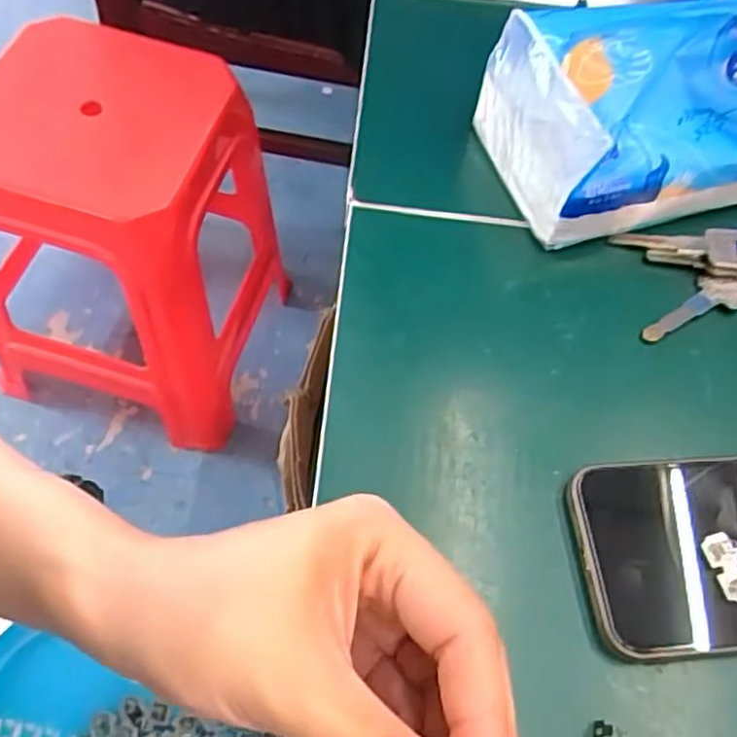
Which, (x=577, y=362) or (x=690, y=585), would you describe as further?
(x=577, y=362)

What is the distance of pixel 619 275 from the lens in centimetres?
38.1

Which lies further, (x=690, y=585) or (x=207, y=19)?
(x=207, y=19)

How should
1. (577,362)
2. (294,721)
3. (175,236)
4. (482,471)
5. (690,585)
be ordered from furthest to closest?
(175,236), (577,362), (482,471), (690,585), (294,721)

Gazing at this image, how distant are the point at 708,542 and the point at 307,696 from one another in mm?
195

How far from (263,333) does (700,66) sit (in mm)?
891

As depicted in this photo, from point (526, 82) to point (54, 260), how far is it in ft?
3.276

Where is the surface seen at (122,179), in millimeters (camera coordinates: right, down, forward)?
(-254, -196, 762)

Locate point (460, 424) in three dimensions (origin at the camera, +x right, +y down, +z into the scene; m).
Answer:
(0.041, 0.025, 0.328)

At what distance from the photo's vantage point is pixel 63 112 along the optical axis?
0.802 meters

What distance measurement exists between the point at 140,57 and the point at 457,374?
26.92 inches

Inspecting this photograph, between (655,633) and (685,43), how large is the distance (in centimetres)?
26.6

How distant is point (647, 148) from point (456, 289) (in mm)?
112

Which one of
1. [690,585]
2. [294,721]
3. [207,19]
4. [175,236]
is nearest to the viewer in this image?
[294,721]

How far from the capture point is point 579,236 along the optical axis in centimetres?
37.6

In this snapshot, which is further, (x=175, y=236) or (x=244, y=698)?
(x=175, y=236)

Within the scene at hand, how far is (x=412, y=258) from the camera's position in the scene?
1.220 feet

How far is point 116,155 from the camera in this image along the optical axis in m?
0.778

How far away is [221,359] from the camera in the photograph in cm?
100.3

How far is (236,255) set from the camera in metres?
1.227

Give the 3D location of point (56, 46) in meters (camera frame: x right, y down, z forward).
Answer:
(-0.357, -0.369, 0.844)

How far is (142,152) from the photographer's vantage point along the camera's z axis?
0.779 metres

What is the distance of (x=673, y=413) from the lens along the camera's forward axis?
1.121 ft
